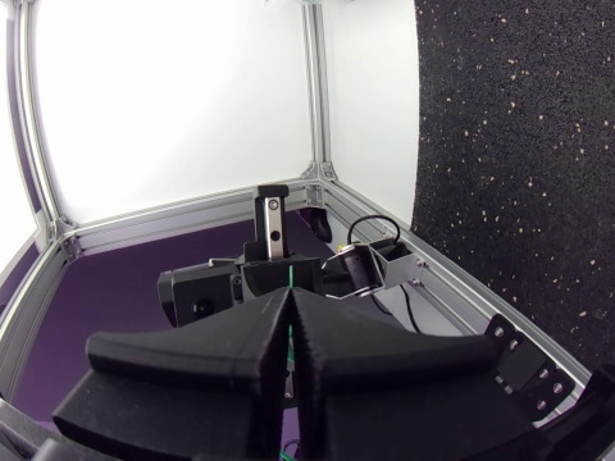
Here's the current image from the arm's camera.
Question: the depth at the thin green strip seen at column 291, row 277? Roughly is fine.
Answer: 170 mm

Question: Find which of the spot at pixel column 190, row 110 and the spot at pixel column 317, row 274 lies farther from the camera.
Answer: the spot at pixel column 190, row 110

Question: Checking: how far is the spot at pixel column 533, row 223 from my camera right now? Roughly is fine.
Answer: 260 mm

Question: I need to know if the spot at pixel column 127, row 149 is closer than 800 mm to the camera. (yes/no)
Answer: yes

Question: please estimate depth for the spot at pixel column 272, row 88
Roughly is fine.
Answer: 664 mm

